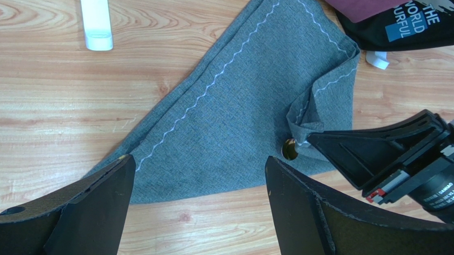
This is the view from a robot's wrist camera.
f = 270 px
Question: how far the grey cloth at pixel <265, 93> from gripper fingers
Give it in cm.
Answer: approximately 28.9 centimetres

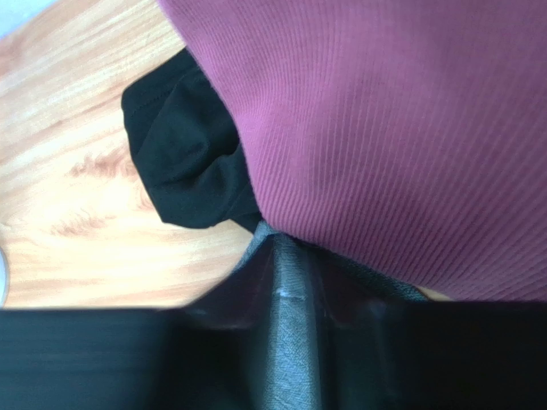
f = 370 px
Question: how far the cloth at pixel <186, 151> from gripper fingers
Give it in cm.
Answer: approximately 7.0 centimetres

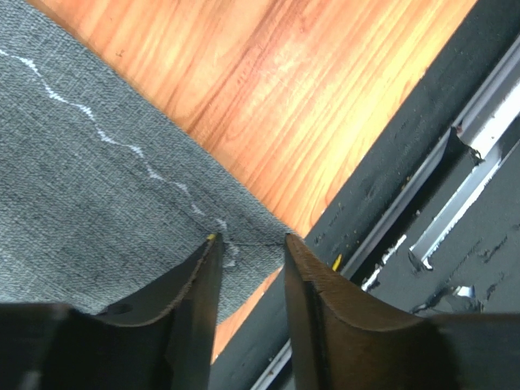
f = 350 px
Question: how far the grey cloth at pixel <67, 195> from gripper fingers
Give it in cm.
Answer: approximately 7.6 centimetres

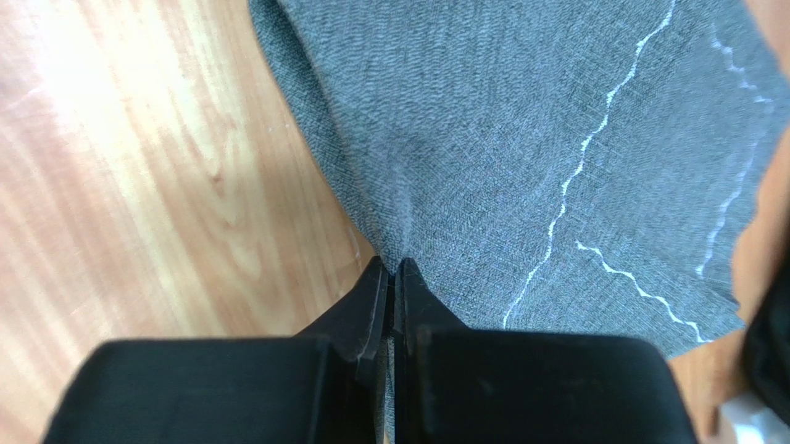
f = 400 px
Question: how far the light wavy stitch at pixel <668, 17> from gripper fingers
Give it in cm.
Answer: approximately 19.2 centimetres

